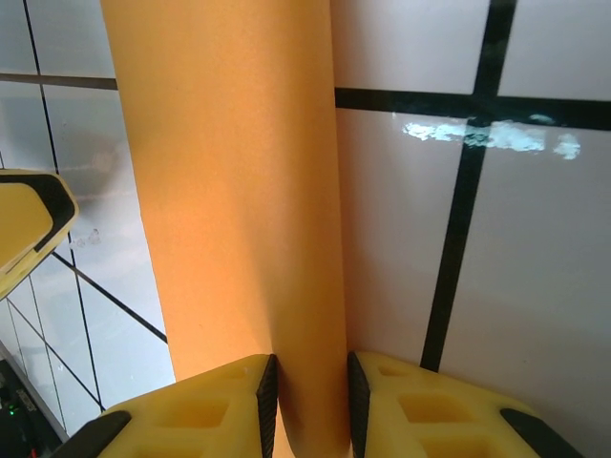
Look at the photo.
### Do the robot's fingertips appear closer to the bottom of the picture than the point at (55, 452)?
No.

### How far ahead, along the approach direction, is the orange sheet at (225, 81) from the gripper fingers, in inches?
Only counting the approach direction, the orange sheet at (225, 81) is forward of the fingertip plane by 0.7 inches.

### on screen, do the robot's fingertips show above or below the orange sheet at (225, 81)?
In the photo, the robot's fingertips are below the orange sheet at (225, 81).

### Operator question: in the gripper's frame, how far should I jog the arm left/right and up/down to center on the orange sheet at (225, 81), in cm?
The in-plane displacement from the gripper axis to the orange sheet at (225, 81) amounts to 1.9 centimetres left and 6.5 centimetres up.

